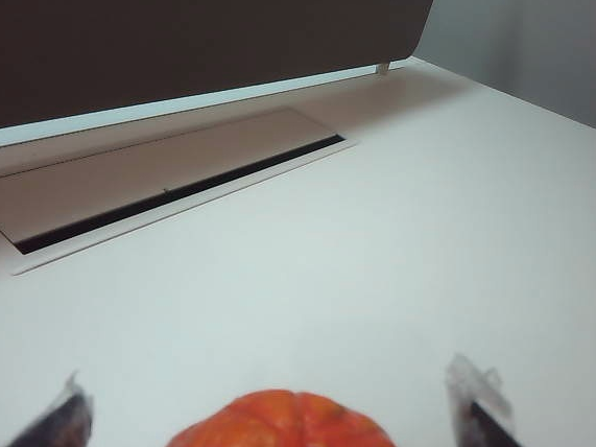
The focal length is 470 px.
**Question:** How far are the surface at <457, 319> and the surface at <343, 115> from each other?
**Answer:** Approximately 0.362 m.

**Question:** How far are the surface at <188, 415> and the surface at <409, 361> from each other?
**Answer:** Approximately 0.136 m.

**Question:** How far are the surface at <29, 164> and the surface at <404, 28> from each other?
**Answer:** Approximately 0.626 m.

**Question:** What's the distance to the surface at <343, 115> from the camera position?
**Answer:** Approximately 0.625 m.

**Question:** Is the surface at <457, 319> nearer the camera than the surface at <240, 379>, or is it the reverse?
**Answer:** The surface at <240, 379>.

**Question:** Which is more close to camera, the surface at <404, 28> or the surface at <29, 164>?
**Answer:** The surface at <29, 164>.

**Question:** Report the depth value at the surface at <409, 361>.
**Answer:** Approximately 0.294 m.

